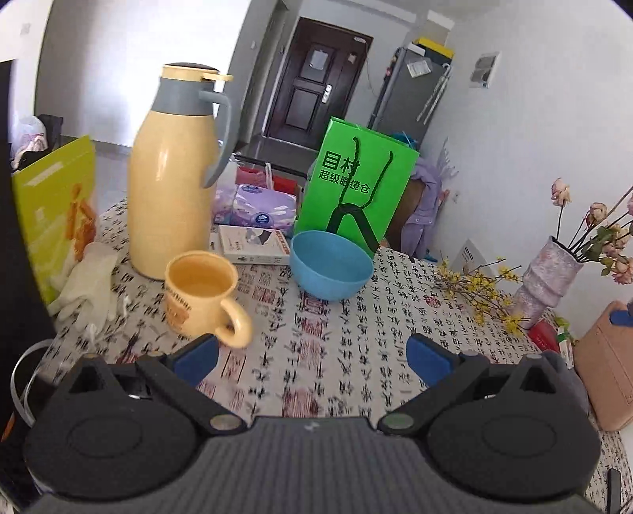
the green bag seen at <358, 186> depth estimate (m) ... 0.518
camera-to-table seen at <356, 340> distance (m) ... 0.444
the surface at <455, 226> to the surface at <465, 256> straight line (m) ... 0.313
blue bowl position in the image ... <331, 265>
